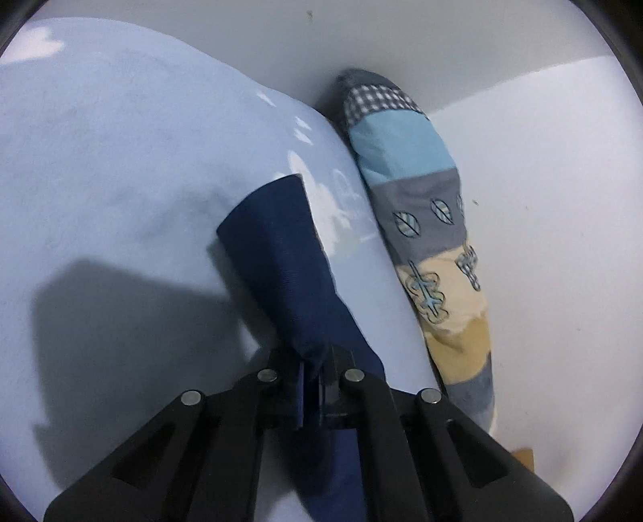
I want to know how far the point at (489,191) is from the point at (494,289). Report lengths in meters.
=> Close to 0.363 meters.
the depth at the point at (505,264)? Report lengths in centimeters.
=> Close to 70.0 centimeters.
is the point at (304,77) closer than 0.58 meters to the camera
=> Yes.
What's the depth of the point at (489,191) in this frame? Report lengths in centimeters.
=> 67.1 centimeters or so.
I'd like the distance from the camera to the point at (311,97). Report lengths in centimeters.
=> About 34.7 centimeters from the camera.
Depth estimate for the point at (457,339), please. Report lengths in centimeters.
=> 37.2 centimeters, roughly.
